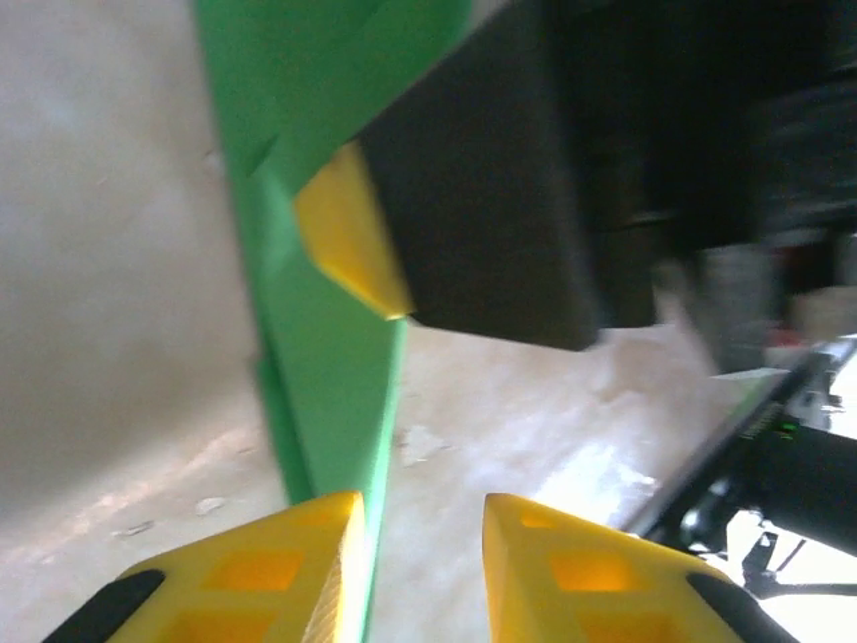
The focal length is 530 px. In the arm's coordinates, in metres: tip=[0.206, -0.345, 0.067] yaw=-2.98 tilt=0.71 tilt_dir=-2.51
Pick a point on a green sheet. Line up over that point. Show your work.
Green sheet: at (301, 70)
Going straight down, the gripper lands at: (292, 429)
Error right in the picture ~ 0.004 m
Error up in the picture ~ 0.089 m
Picture right, in the arm's axes = (cos(yaw), sin(yaw)) = (cos(-2.98), sin(-2.98)) = (-0.987, -0.161)
Picture up, in the arm's axes = (-sin(yaw), cos(yaw)) = (0.161, -0.987)
Move = error right * picture right + error up * picture up = 0.004 * (-0.987, -0.161) + 0.089 * (0.161, -0.987) = (0.010, -0.088) m
New position = tip + move = (0.206, -0.345) + (0.010, -0.088) = (0.216, -0.433) m
Length of the move = sqrt(0.010**2 + (-0.088)**2) = 0.089 m
Lined up before moving (within 0.02 m)? 0.089 >= 0.02, so no
